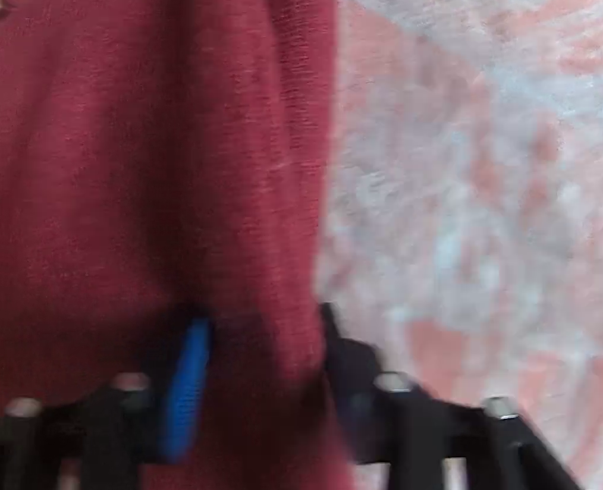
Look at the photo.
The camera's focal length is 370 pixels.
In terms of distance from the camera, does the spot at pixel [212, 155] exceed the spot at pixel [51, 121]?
no
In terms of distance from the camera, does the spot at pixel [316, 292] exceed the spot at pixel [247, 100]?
yes
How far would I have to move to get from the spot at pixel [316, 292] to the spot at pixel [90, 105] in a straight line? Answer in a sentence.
It comes to 11.7 cm.
